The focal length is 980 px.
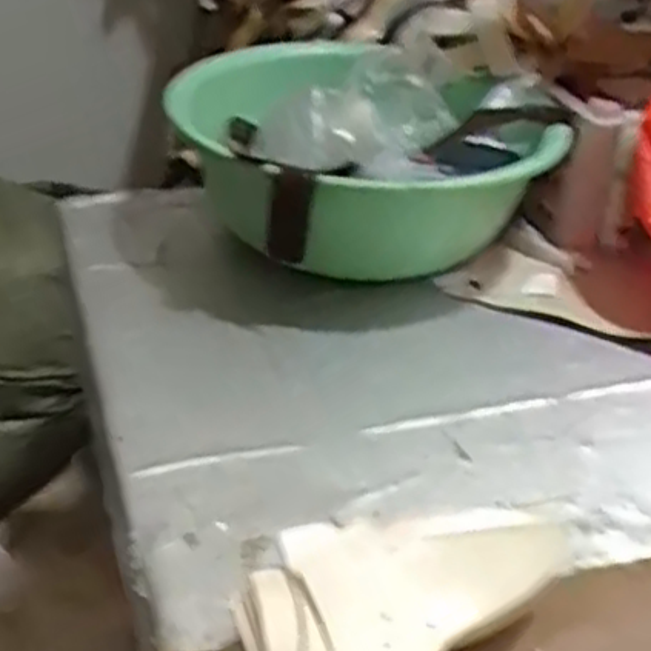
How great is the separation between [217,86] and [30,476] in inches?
35.04

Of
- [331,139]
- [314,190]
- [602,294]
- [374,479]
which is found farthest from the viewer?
[602,294]

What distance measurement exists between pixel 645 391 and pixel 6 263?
3.163ft

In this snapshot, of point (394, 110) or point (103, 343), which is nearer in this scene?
point (103, 343)

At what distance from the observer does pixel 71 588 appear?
1317 mm

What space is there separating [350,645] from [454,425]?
0.816ft

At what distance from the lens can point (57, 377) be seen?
4.615 feet

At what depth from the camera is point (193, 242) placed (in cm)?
83.6

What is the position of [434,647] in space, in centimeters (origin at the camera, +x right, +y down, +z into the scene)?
(5.0, 14.7, 44.1)

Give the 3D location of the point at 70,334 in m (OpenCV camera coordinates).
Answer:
(-0.363, 0.013, 1.378)

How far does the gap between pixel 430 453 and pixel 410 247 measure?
188 millimetres

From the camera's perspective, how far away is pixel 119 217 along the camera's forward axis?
85.3 cm

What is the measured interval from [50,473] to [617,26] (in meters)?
1.065

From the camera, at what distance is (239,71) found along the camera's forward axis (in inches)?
33.58

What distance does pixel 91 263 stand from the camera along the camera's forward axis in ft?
2.605

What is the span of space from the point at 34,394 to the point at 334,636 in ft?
3.466

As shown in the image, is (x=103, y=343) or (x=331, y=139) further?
(x=331, y=139)

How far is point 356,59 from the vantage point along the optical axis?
86.6 centimetres

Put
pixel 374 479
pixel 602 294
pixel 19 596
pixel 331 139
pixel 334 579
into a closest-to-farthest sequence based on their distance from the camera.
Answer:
pixel 334 579 < pixel 374 479 < pixel 331 139 < pixel 602 294 < pixel 19 596

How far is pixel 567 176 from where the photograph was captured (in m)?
0.848

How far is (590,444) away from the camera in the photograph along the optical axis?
64.2cm

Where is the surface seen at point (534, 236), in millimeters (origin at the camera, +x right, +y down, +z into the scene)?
(180, -76, 854)

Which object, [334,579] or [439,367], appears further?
[439,367]
